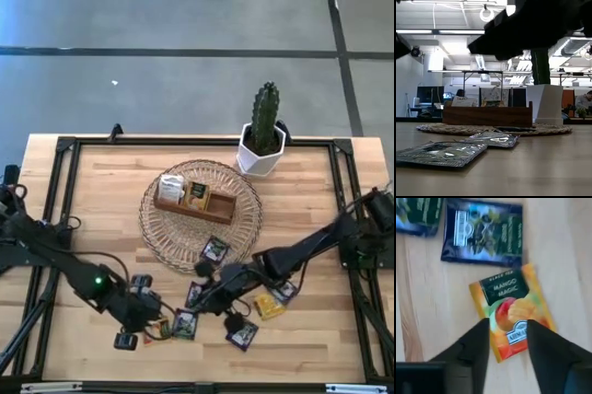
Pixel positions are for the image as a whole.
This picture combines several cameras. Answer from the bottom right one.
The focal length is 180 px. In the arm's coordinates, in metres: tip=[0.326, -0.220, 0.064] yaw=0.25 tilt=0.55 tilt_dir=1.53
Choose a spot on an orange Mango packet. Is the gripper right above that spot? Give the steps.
Orange Mango packet: pixel (510, 309)
Spot straight below the gripper: (498, 328)
Error right in the picture ≈ 0.012 m
Error up in the picture ≈ 0.018 m
Picture right, in the arm's axes = (cos(yaw), sin(yaw)) = (cos(0.25), sin(0.25)) = (0.969, 0.247)
Picture up, in the arm's axes = (-sin(yaw), cos(yaw)) = (-0.247, 0.969)
Move = error right × picture right + error up × picture up = 0.012 × (0.969, 0.247) + 0.018 × (-0.247, 0.969) = (0.007, 0.020) m
New position = tip + move = (0.326, -0.220) + (0.007, 0.020) = (0.333, -0.200) m
Distance to move = √(0.007² + 0.020²) = 0.021 m
Lined up (within 0.02 m)? 0.021 ≥ 0.02, so no
